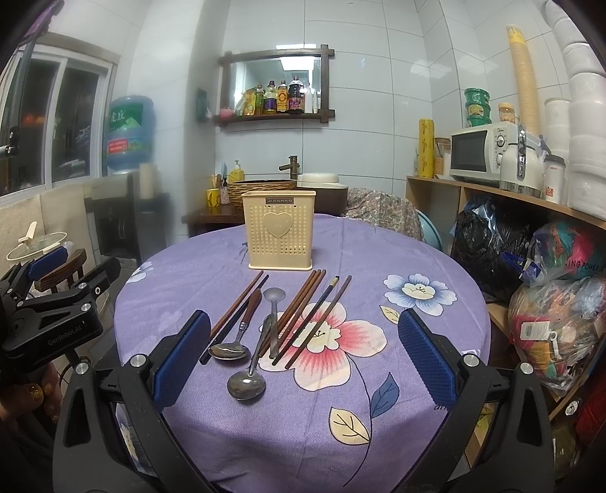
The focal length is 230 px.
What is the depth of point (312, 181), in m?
0.982
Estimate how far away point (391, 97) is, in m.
1.240
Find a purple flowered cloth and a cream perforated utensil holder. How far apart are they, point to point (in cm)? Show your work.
Purple flowered cloth: pixel (385, 344), depth: about 26.1 cm
Cream perforated utensil holder: pixel (279, 230), depth: about 44.8 cm
Offset across the image: about 21.3 cm
Depth offset = 44.8 - 26.1 = 18.7 cm
Total distance = sqrt(offset across the image^2 + depth offset^2) = sqrt(21.3^2 + 18.7^2) = 28.3 cm
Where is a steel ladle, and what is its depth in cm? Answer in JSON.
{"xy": [250, 373], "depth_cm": 21.1}
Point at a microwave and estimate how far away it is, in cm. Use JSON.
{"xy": [480, 157], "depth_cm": 73.1}
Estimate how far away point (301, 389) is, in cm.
20.2
